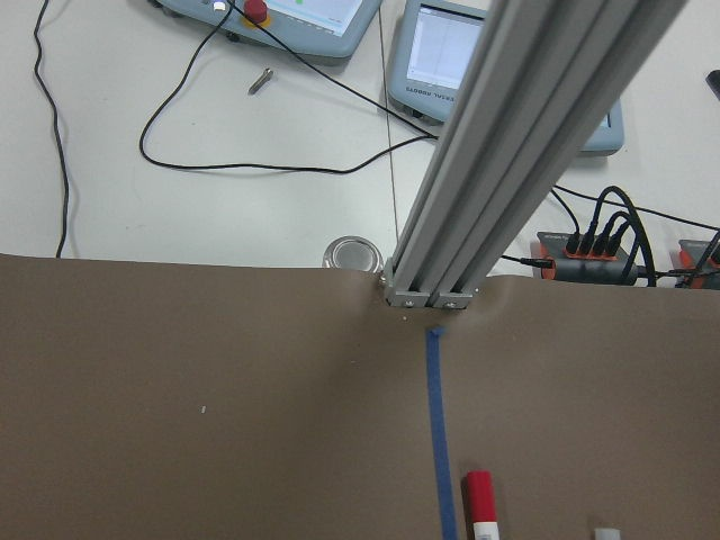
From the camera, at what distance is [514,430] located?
0.38 metres

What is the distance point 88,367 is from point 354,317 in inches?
7.38

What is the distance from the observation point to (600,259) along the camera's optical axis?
21.80 inches

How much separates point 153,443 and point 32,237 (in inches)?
11.41

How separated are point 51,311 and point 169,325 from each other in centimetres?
8.1

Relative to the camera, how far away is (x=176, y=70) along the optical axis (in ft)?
2.09

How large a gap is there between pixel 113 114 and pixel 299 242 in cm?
26.6

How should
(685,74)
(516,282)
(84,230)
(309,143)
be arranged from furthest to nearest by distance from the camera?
(685,74), (309,143), (84,230), (516,282)

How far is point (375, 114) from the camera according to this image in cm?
65.3

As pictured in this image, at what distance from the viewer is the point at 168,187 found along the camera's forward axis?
557 mm

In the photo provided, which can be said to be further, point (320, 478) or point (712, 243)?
point (712, 243)

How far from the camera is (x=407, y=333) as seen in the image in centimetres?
39.7

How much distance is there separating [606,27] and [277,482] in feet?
1.00

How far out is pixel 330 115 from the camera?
64.1 cm

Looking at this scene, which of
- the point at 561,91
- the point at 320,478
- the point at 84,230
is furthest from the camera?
the point at 84,230

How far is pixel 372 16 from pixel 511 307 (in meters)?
0.48

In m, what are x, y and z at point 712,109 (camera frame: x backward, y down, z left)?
(-0.761, -0.238, -0.517)

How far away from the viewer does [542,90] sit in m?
0.22

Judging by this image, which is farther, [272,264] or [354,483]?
[272,264]

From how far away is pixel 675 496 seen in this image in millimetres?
371

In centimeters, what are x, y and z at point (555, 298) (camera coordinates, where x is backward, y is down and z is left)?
(-43.2, 2.2, -16.1)

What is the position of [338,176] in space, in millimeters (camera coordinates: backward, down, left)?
(-599, -110, 25)

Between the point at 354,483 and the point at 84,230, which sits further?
the point at 84,230
